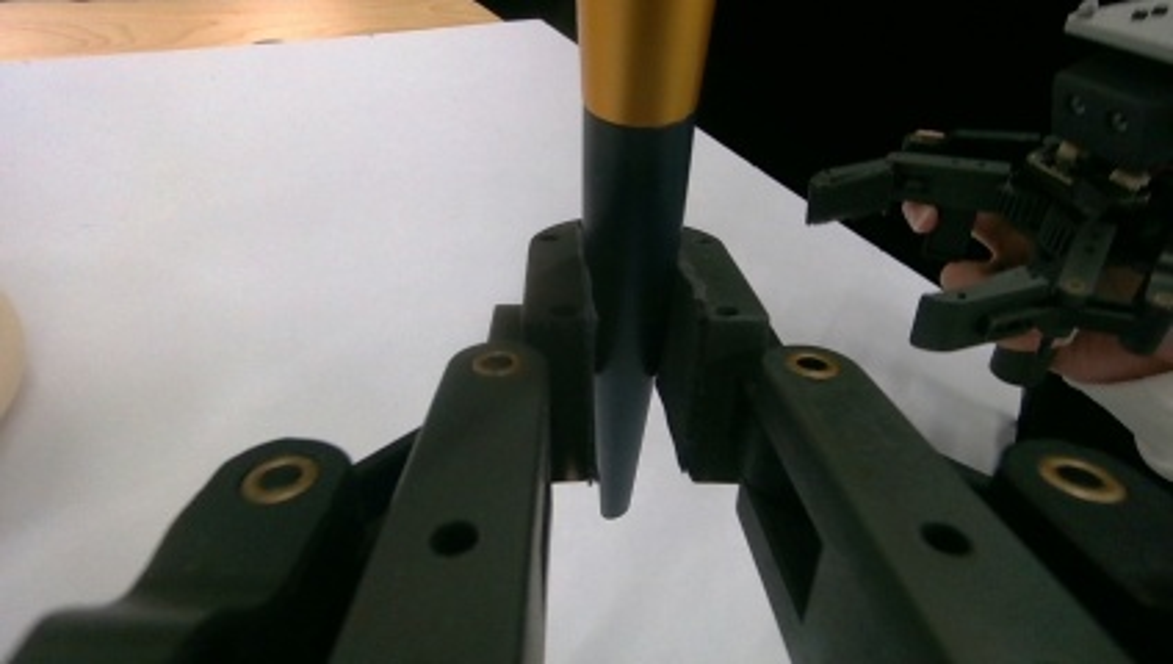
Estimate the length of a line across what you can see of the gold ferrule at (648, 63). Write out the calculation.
Actual span: about 1.5 cm
Endpoints: (582, 63), (704, 63)
Apparent span = 704 - 582 = 122 px
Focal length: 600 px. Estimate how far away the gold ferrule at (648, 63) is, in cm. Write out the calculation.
Distance from the camera = focal length * actual span / apparent span = 600 * 1.5 / 122 = 7.4 cm
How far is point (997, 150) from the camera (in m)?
0.265
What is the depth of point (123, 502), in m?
0.175
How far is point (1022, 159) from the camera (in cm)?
25.9
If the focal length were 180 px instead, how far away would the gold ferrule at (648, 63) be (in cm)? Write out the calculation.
Distance from the camera = focal length * actual span / apparent span = 180 * 1.5 / 122 = 2.2 cm
